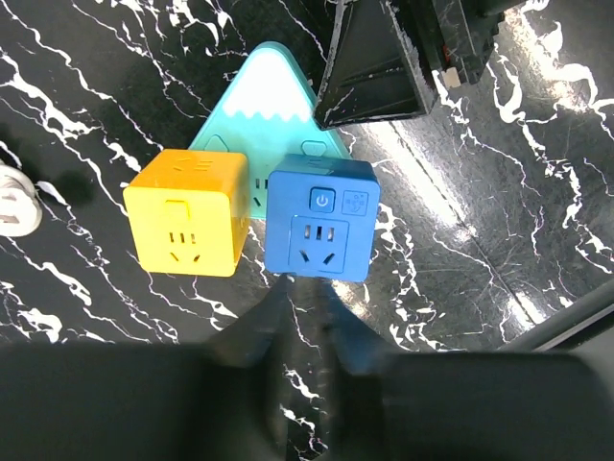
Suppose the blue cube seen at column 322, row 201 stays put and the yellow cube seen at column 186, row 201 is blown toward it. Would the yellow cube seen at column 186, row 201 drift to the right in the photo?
yes

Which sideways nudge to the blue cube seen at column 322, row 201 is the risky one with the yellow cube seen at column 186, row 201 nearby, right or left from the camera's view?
left

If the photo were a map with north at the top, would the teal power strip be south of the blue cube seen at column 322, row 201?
no

